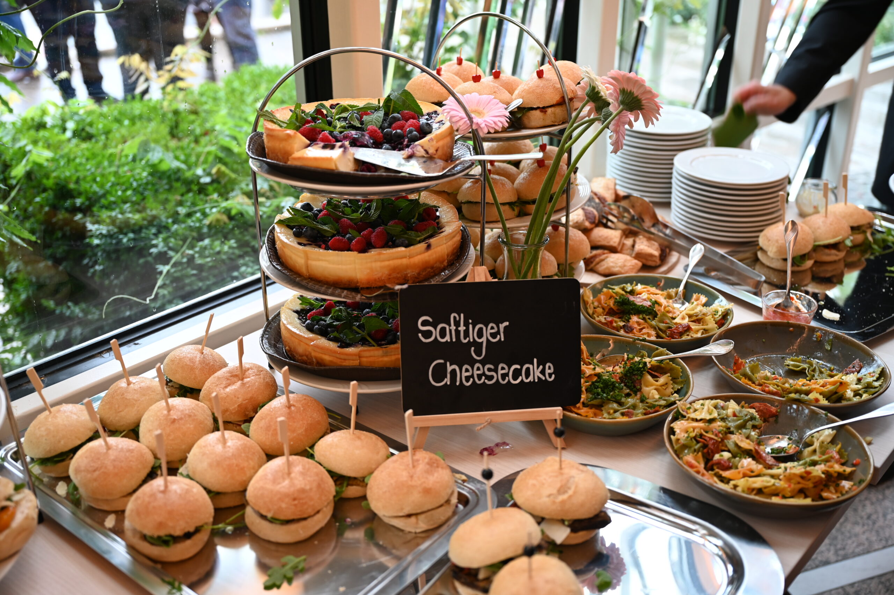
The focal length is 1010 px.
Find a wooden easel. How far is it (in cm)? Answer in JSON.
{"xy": [484, 415], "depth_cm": 116.6}
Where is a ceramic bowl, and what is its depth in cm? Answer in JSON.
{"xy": [784, 425], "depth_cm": 121.5}
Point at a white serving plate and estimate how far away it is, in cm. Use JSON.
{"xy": [732, 166], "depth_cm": 186.3}
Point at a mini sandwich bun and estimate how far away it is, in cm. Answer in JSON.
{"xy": [413, 491], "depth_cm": 106.6}
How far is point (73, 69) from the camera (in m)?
1.387
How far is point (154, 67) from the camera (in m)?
1.495
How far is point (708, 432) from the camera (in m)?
1.177
